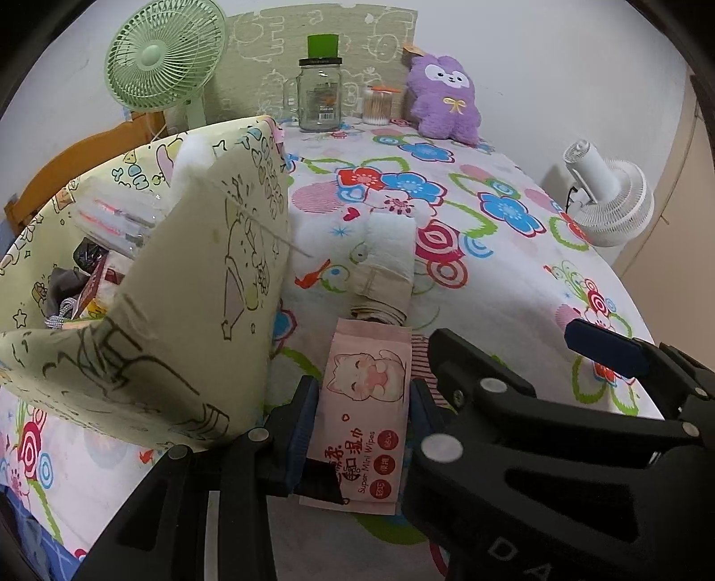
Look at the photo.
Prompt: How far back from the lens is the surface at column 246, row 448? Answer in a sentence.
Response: In this image, the depth of the surface at column 246, row 448 is roughly 6.3 centimeters.

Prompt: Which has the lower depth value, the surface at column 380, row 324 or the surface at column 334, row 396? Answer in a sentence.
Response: Of the surface at column 380, row 324 and the surface at column 334, row 396, the one in front from the camera's view is the surface at column 334, row 396.

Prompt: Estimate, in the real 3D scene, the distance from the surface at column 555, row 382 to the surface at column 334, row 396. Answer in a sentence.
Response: Going straight from the surface at column 555, row 382 to the surface at column 334, row 396 covers 13.4 centimeters.

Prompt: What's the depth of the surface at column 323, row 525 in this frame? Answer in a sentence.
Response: The camera is separated from the surface at column 323, row 525 by 9.0 centimeters.

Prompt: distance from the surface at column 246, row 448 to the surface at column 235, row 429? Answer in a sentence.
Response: The straight-line distance between the surface at column 246, row 448 and the surface at column 235, row 429 is 1.1 centimeters.

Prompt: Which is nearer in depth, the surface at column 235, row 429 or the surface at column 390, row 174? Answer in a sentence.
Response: Checking the surface at column 235, row 429 against the surface at column 390, row 174, the one with less depth is the surface at column 235, row 429.

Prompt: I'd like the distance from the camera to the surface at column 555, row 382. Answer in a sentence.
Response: From where the picture was taken, the surface at column 555, row 382 is about 13.5 centimeters away.

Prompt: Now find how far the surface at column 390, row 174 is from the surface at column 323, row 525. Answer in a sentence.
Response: The Euclidean distance from the surface at column 323, row 525 to the surface at column 390, row 174 measures 31.8 centimeters.

